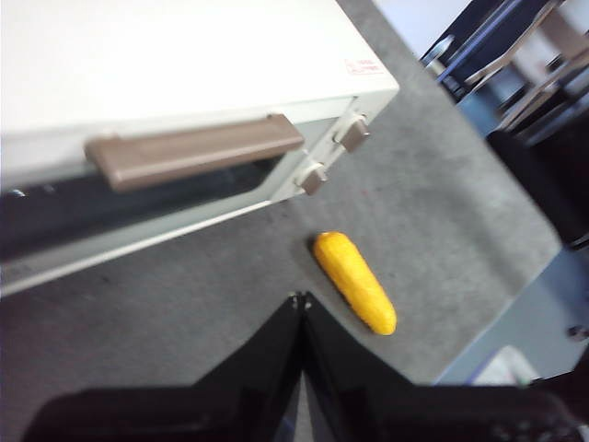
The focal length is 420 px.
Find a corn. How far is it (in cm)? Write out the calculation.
Pixel: (354, 283)
Opposite edges: (321, 233), (393, 332)
Span in pixels = sqrt((393 - 321)^2 + (332 - 233)^2) = 122 px
Physical span: about 14.2 cm
Distance = focal length * physical span / span in pixels = 420 * 14.2 / 122 = 48.9 cm
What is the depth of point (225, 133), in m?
0.25
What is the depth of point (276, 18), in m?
0.33
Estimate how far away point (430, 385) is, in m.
0.06
